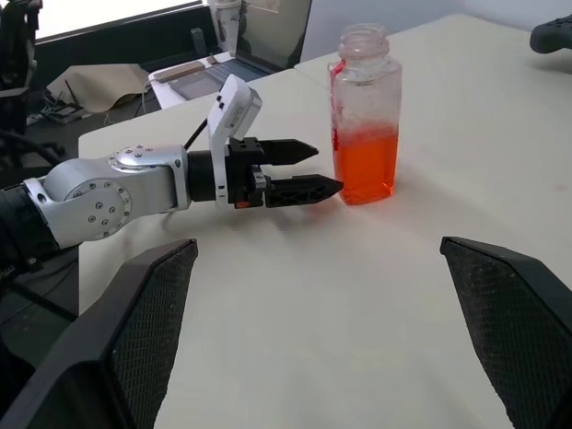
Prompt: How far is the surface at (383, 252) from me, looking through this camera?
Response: ~12.3 inches

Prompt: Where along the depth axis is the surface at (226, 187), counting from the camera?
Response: ~12.5 inches

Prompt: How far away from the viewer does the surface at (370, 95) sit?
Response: ~11.5 inches

